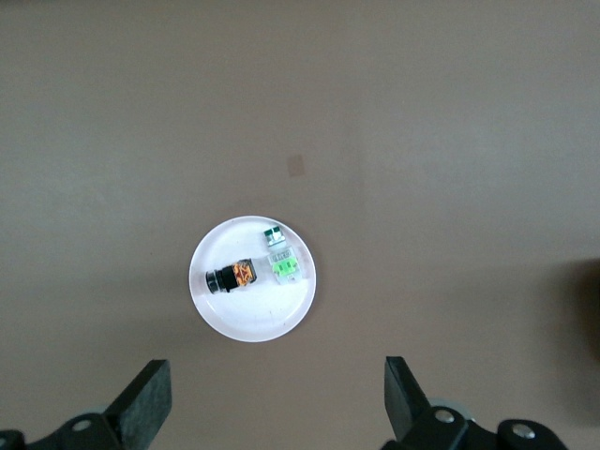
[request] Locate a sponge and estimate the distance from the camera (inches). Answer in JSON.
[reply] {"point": null, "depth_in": null}
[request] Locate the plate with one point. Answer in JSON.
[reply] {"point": [254, 326]}
